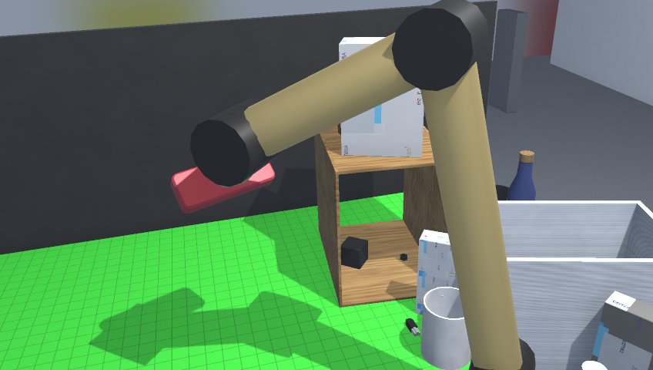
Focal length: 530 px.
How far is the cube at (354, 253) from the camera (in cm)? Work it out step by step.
True size ~ 6.7 cm
Opposite edges: (354, 237), (354, 267)
Apparent size = 267 - 237 = 30 px
Depth = focal length * true size / apparent size = 530 * 6.7 / 30 = 118.4 cm
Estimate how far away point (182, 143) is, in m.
1.291
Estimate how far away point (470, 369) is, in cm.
74.7
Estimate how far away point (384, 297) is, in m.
1.074
